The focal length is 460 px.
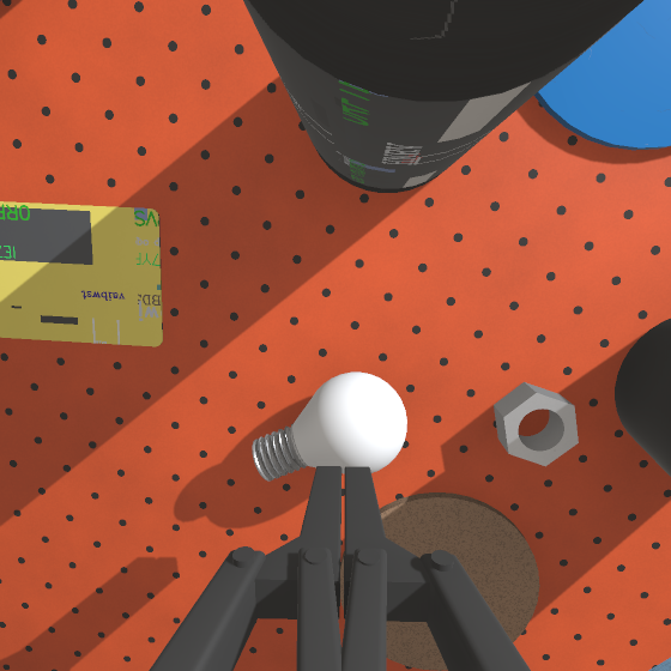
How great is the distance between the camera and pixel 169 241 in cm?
17.7

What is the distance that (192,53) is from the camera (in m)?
0.164

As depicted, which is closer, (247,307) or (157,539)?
(247,307)

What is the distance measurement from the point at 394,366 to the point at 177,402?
91 mm

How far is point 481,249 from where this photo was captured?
0.172 m

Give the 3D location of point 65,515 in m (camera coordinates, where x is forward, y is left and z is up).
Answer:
(0.204, 0.120, -0.080)

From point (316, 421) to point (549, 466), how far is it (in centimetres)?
10.2

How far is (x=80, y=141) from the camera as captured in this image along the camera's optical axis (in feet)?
0.564

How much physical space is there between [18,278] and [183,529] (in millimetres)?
125

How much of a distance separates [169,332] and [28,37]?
11.7 cm

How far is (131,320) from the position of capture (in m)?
0.184

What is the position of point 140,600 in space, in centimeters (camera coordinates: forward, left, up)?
(21.1, 8.9, -12.2)

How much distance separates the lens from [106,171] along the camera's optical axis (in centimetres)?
17.4

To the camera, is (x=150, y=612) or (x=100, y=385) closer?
(x=100, y=385)

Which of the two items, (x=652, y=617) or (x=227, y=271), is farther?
(x=652, y=617)

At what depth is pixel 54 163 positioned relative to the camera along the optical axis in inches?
6.85

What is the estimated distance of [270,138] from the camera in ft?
0.551
